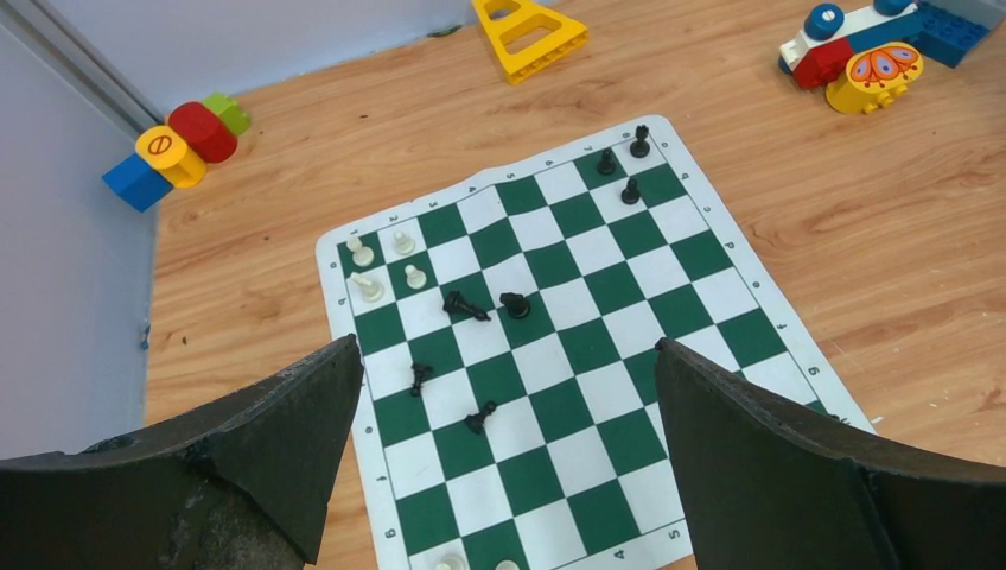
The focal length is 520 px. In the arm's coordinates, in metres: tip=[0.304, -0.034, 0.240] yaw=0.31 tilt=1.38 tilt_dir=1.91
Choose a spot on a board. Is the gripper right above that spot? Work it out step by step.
Board: at (546, 493)
Spot straight below the gripper: (560, 471)
Error right in the image ≈ -0.011 m
Error up in the image ≈ -0.013 m
Image right, in the arm's axes = (cos(yaw), sin(yaw)) = (cos(0.31), sin(0.31)) = (0.952, 0.305)
Image up, in the arm's axes = (-sin(yaw), cos(yaw)) = (-0.305, 0.952)
Move = error right * image right + error up * image up = -0.011 * (0.952, 0.305) + (-0.013) * (-0.305, 0.952) = (-0.007, -0.016) m
Target = tip + move = (0.304, -0.034) + (-0.007, -0.016) = (0.297, -0.050) m
Length of the move = sqrt((-0.007)^2 + (-0.016)^2) = 0.017 m
Lined up (within 0.02 m)? 0.017 < 0.02, so yes
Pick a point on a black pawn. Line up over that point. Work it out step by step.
Black pawn: at (641, 147)
Spot straight below the gripper: (560, 471)
Error right in the image ≈ 0.081 m
Error up in the image ≈ 0.266 m
Image right, in the arm's axes = (cos(yaw), sin(yaw)) = (cos(0.31), sin(0.31)) = (0.952, 0.305)
Image up, in the arm's axes = (-sin(yaw), cos(yaw)) = (-0.305, 0.952)
Move = error right * image right + error up * image up = 0.081 * (0.952, 0.305) + 0.266 * (-0.305, 0.952) = (-0.004, 0.278) m
Target = tip + move = (0.304, -0.034) + (-0.004, 0.278) = (0.300, 0.244) m
Length of the move = sqrt((-0.004)^2 + 0.278^2) = 0.278 m
Lined up already (within 0.02 m)? 0.278 >= 0.02, so no
